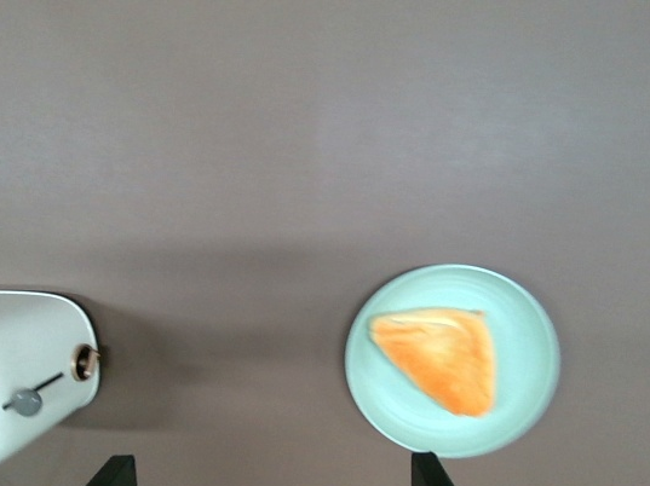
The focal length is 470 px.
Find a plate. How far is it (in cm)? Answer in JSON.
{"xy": [392, 404], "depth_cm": 48.4}
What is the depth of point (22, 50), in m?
0.47
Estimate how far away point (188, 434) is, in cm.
53.3
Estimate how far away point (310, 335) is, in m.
0.49
